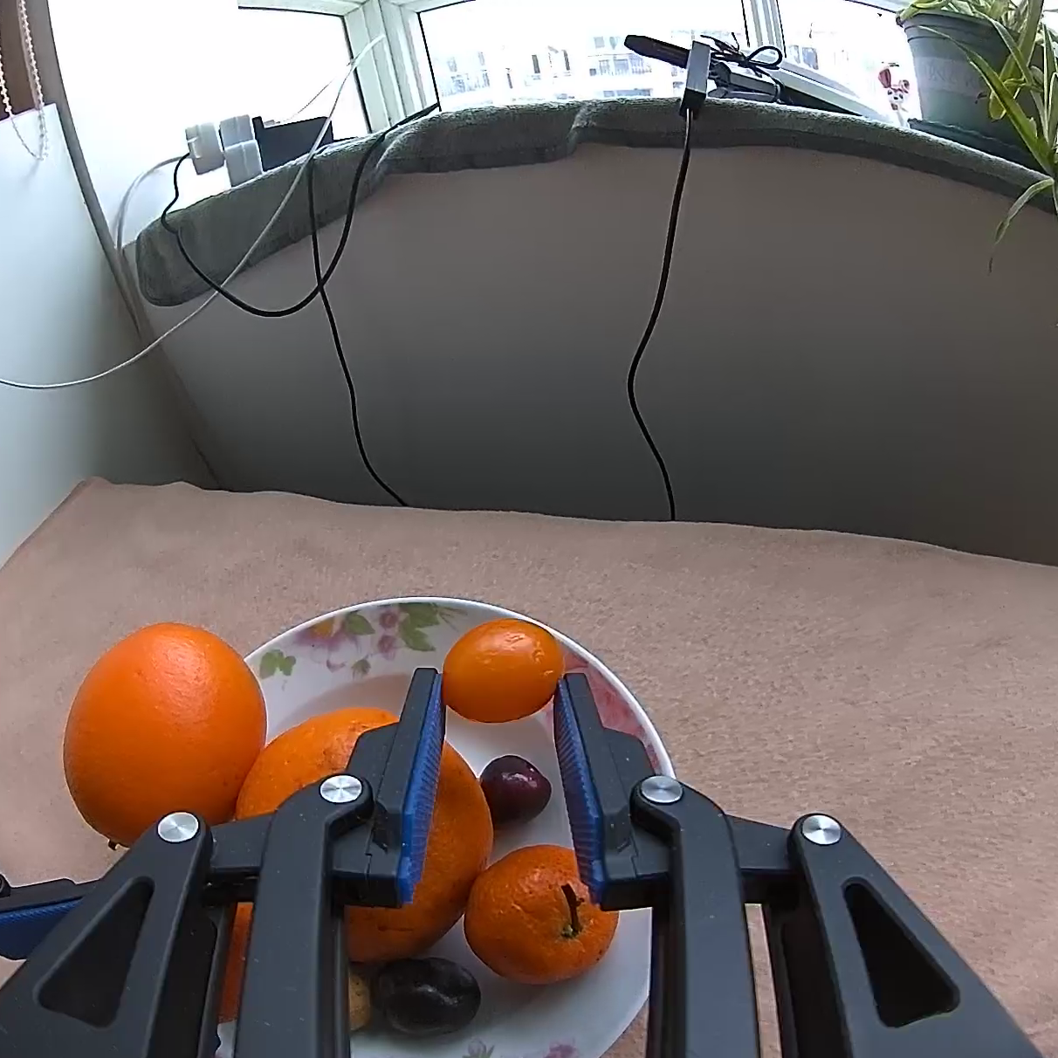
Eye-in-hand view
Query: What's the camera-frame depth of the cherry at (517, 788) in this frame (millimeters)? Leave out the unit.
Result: 149
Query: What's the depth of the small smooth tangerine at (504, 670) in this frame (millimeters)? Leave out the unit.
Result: 115
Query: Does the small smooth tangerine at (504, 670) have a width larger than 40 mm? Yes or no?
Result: no
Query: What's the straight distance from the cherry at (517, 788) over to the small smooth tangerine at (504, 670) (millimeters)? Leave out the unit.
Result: 56
